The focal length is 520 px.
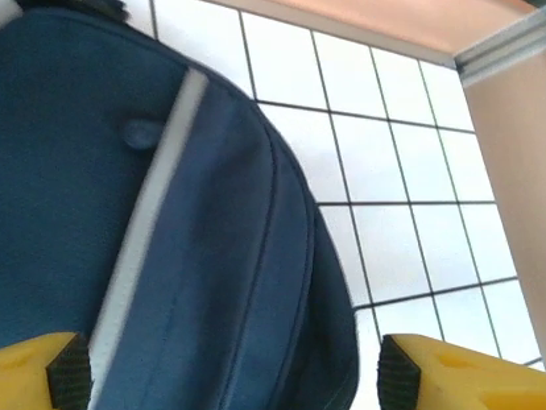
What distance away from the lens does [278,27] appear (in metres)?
0.536

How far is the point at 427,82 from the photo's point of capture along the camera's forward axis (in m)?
0.701

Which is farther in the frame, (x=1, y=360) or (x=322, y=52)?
(x=322, y=52)

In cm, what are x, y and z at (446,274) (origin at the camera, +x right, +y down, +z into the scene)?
(19.2, 7.7, 60.7)

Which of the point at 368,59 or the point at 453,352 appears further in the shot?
the point at 368,59

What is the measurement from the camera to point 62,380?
0.079 meters

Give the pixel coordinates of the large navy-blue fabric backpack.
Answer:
(5, 247)

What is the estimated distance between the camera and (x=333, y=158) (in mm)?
536

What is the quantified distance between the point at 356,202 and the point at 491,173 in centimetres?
36.2

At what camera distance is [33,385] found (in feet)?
0.229

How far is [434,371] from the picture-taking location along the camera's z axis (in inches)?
3.14

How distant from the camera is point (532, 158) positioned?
2.521 feet

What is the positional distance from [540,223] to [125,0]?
0.630 metres

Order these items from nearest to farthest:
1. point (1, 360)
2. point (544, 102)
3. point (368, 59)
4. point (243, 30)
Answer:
point (1, 360) < point (243, 30) < point (368, 59) < point (544, 102)

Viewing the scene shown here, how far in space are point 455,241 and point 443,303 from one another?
8.5 cm

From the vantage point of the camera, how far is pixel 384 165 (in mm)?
588

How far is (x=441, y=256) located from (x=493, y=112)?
1.023 feet

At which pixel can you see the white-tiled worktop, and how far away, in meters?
(400, 232), 0.575 meters

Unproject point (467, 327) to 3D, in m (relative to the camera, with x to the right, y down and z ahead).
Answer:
(0.214, 0.135, 0.607)
